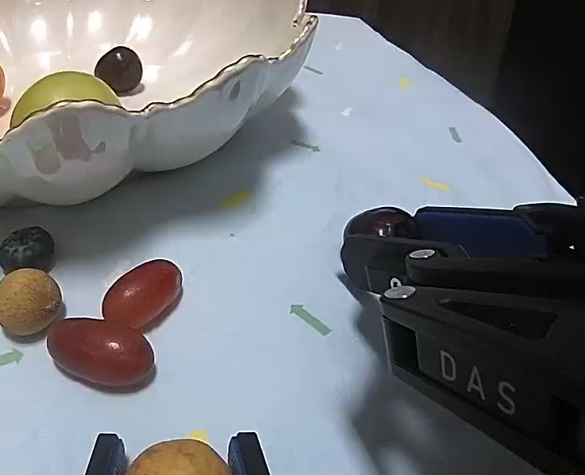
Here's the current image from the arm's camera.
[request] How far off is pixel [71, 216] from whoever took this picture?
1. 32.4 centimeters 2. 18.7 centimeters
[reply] 2. 18.7 centimeters
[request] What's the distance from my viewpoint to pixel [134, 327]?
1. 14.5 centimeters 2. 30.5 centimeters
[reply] 1. 14.5 centimeters
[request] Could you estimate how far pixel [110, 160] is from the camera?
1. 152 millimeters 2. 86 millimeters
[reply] 1. 152 millimeters
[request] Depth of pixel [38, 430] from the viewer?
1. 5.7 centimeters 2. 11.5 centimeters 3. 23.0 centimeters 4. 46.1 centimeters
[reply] 2. 11.5 centimeters
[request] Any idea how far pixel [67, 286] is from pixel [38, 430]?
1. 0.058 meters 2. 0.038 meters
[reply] 1. 0.058 meters
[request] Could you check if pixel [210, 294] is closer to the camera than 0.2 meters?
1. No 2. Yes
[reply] 2. Yes
